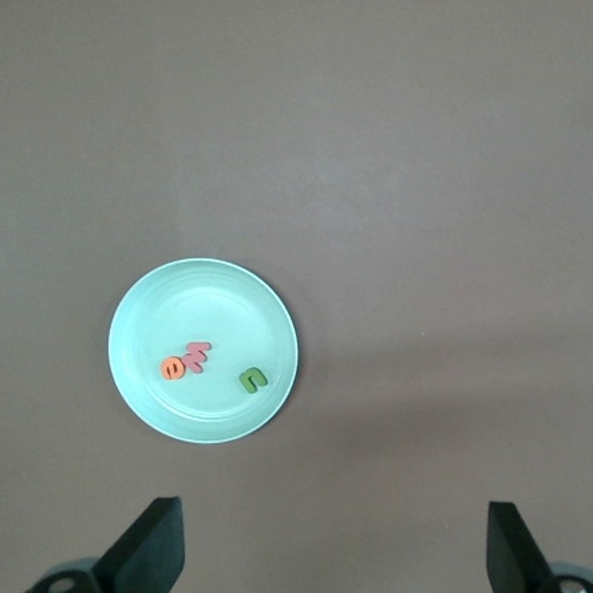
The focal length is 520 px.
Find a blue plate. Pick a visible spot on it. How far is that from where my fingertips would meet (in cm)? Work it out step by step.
Where the fingertips would meet: pixel (340, 511), depth ≈ 16.4 cm
Blue plate: pixel (212, 301), depth ≈ 55.5 cm
Forward = object depth − fingertip depth = 55.5 − 16.4 = 39.1 cm
Right of the fingertips ≈ -16.3 cm
Down from the fingertips ≈ -8.3 cm
Total distance = √(forward² + right² + down²) = √(39.1² + (-16.3)² + (-8.3)²) = 43.2 cm
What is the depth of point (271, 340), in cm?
56.0
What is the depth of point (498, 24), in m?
0.529
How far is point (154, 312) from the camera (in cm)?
55.5
